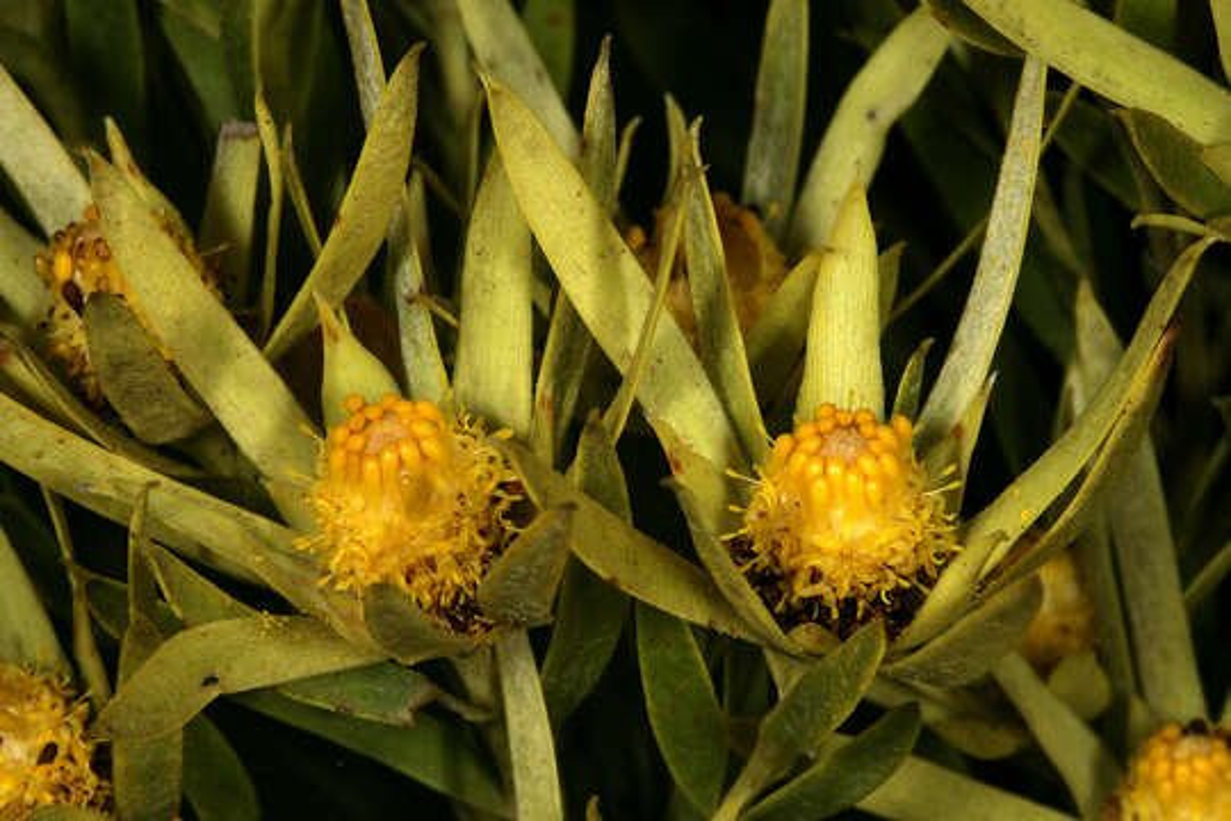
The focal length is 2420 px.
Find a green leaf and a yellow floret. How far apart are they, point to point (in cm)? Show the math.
Green leaf: pixel (1052, 461), depth ≈ 14.3 cm
Yellow floret: pixel (411, 505), depth ≈ 14.7 cm
Offset across the image ≈ 3.8 cm
Depth offset = 14.7 − 14.3 = 0.4 cm
Distance = √(offset across the image² + depth offset²) = √(3.8² + 0.4²) = 3.8 cm
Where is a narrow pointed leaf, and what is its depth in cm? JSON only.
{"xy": [992, 265], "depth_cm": 14.8}
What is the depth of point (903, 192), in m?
0.192
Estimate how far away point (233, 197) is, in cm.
16.1
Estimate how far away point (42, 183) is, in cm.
16.1
